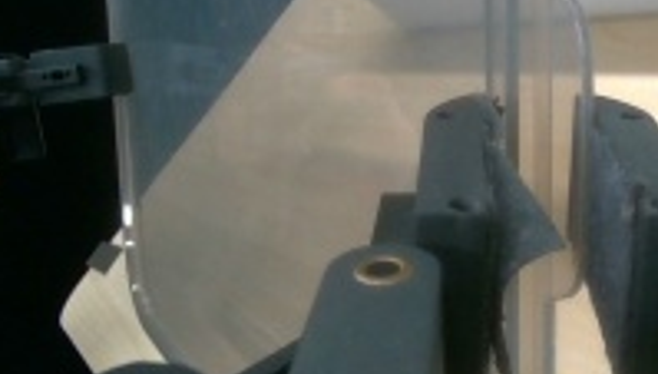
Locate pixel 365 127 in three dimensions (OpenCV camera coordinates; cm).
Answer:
(1.0, -1.6, 18.8)

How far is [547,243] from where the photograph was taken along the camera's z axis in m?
0.081

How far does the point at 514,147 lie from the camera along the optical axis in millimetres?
90

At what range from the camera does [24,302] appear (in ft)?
4.744

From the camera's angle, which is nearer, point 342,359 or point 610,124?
point 342,359

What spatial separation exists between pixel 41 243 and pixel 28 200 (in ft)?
0.279

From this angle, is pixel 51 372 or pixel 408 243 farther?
pixel 51 372

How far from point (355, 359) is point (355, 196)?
13.1 cm

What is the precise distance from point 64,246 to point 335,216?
1.327m

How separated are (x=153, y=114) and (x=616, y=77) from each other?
19.6cm

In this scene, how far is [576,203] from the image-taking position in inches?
3.58

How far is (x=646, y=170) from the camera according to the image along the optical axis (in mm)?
76

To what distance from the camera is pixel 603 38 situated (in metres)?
0.285

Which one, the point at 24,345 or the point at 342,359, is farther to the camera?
the point at 24,345

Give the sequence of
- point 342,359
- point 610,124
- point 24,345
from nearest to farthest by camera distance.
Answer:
point 342,359, point 610,124, point 24,345

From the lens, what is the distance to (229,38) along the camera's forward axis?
25.2 cm

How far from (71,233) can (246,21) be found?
127.5 centimetres

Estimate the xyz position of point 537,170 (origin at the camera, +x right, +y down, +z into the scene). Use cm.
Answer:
(2.7, -0.2, 9.0)

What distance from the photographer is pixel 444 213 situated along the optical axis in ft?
0.243

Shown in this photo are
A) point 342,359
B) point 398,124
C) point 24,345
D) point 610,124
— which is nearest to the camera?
point 342,359

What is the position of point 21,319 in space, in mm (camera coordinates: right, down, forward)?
(-540, 231, 1454)

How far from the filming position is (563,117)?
90 millimetres
